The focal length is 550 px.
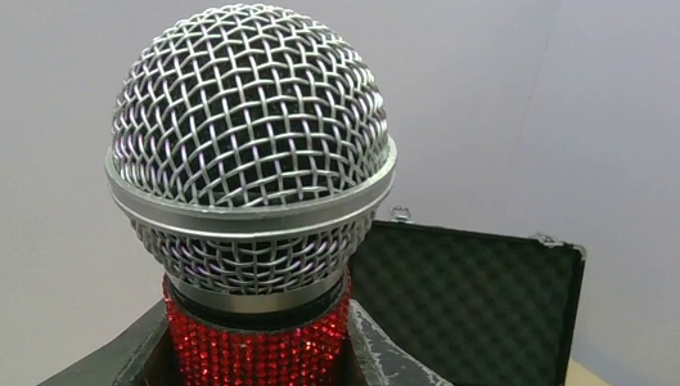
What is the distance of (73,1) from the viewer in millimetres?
456

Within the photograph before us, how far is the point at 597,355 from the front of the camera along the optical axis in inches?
34.52

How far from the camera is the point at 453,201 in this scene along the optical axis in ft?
2.936

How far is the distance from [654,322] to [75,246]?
2.532 ft

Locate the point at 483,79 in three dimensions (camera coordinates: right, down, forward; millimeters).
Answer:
(206, -163, 829)

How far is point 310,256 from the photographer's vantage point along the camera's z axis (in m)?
0.089

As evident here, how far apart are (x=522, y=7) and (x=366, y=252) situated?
0.429m

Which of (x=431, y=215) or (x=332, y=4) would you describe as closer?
(x=332, y=4)

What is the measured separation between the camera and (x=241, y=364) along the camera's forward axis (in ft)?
0.327

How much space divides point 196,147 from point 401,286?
25.18 inches

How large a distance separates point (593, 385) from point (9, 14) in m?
0.869

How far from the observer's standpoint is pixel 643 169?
2.608 feet

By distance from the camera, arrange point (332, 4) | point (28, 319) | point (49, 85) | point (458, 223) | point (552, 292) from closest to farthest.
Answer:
point (49, 85)
point (28, 319)
point (332, 4)
point (552, 292)
point (458, 223)

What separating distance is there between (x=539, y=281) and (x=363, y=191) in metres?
0.688

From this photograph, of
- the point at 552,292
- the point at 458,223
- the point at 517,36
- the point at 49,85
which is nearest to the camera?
the point at 49,85

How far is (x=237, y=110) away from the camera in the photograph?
0.081m

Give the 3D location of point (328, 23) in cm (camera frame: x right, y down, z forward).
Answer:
(-1.5, -18.8, 62.9)

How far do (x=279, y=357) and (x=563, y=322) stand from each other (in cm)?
70.9

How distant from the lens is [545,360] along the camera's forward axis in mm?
731

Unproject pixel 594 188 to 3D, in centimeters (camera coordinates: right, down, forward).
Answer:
(37.3, -0.5, 85.0)

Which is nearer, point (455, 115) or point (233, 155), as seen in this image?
point (233, 155)

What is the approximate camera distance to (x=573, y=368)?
0.859 meters

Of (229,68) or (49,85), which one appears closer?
(229,68)
